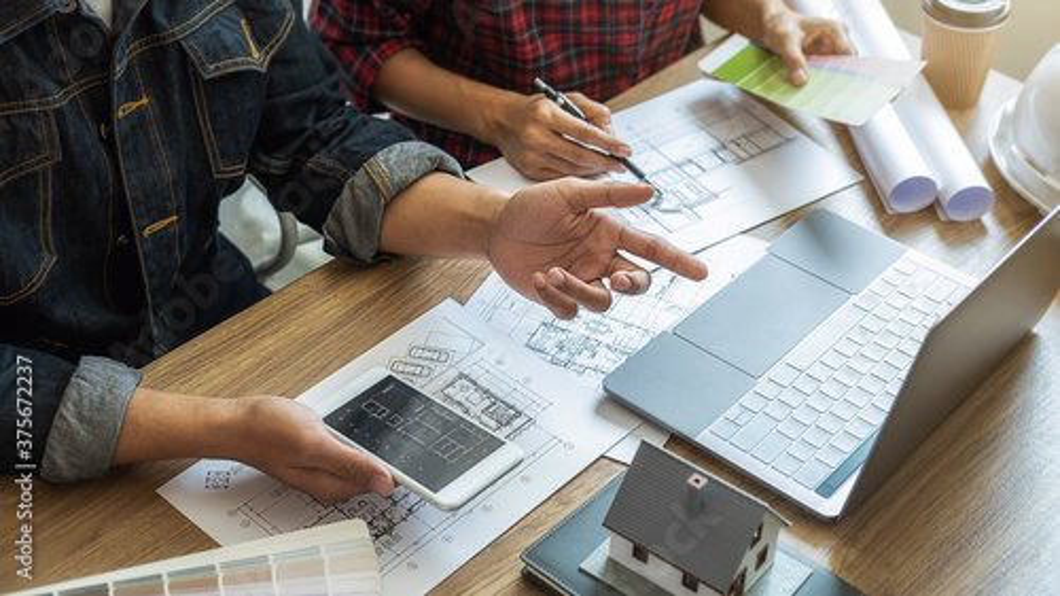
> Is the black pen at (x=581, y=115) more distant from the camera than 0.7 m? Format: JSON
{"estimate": true}
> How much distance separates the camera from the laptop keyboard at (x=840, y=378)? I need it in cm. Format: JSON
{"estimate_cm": 132.6}
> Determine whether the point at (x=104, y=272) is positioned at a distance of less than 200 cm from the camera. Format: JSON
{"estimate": true}
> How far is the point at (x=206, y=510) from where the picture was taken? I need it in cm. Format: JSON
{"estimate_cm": 124.6}
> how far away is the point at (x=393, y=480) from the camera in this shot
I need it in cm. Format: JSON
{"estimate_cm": 123.8}
